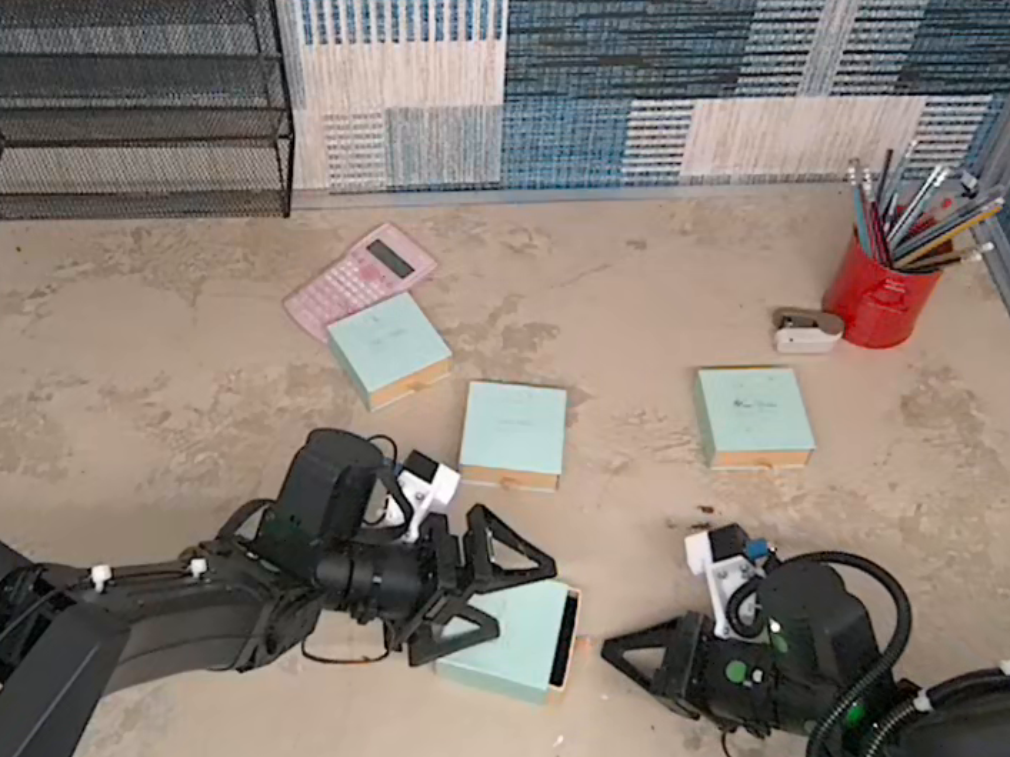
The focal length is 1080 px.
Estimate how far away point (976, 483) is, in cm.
99.8
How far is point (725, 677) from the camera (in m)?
0.787
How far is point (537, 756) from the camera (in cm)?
84.9
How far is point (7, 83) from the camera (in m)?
1.135
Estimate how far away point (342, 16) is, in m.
1.089
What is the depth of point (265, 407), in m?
1.055
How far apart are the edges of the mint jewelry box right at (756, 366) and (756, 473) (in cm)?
10.2
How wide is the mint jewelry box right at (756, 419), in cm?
11.1
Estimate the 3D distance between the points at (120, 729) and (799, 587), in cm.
53.4
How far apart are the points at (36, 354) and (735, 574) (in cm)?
71.2
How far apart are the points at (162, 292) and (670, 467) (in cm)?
55.2
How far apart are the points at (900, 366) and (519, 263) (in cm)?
40.0
